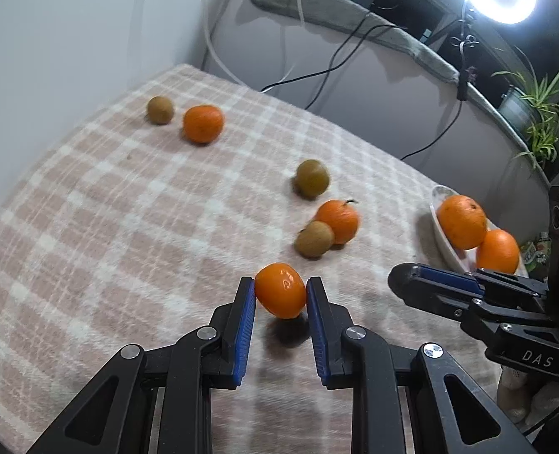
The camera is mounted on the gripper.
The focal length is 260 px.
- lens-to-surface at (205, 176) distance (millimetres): 198
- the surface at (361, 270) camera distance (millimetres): 199
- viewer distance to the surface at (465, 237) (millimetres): 241
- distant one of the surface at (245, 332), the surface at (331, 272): surface at (331, 272)
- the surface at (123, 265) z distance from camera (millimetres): 129
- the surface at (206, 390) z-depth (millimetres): 62
